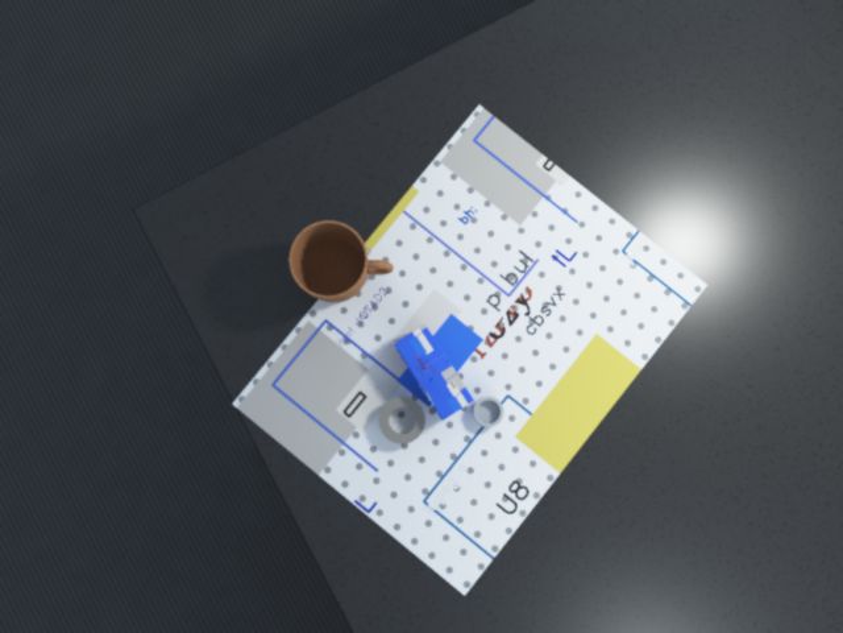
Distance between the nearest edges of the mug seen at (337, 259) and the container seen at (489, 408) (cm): 19
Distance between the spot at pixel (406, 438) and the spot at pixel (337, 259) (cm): 23
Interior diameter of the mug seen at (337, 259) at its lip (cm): 8
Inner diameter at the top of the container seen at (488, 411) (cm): 3
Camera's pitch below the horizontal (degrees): 85
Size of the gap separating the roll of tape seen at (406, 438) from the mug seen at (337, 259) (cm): 13
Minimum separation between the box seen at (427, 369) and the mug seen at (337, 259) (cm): 7
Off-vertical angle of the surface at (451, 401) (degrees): 90
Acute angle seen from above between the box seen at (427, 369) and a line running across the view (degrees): 57
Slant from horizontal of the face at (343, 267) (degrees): 0
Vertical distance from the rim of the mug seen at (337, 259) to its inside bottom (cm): 9
